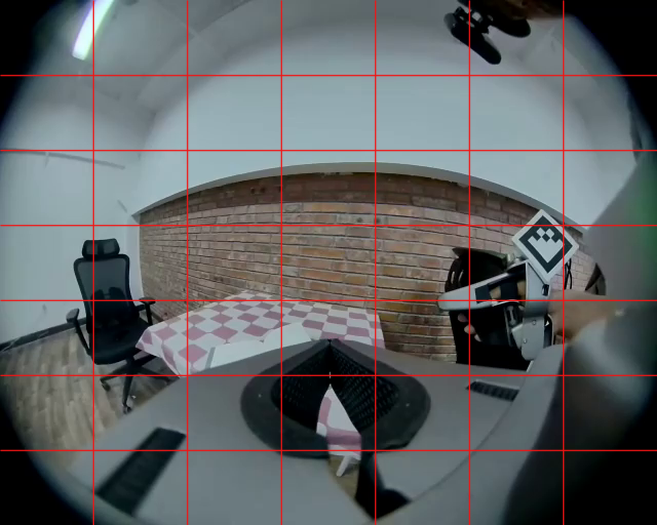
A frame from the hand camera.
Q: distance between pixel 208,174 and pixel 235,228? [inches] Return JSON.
{"value_in": 15.7}
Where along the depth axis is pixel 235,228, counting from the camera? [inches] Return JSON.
{"value_in": 35.9}
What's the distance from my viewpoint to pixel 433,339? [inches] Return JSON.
{"value_in": 28.0}
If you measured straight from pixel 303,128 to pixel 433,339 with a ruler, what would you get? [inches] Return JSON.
{"value_in": 50.9}
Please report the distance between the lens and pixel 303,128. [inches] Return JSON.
{"value_in": 24.0}
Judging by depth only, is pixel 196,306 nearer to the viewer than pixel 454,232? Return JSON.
{"value": false}
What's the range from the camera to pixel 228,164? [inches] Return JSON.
{"value_in": 28.4}
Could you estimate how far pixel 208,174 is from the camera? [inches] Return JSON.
{"value_in": 30.0}
